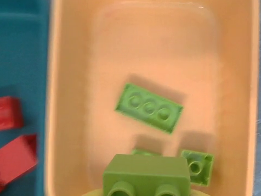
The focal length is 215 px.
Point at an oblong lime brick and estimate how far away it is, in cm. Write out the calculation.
Position in the image: (149, 108)
Edge pixels: (120, 95), (177, 119)
Apparent size = sqrt((177 - 120)^2 + (119 - 95)^2) = 62 px
Physical size ≈ 6.3 cm
Distance = focal length * physical size / apparent size = 215 * 6.3 / 62 = 21.8 cm
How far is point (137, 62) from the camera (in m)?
0.230
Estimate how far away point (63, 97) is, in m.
0.182
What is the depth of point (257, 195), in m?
0.232
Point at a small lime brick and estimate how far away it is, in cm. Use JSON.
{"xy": [196, 167], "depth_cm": 21.0}
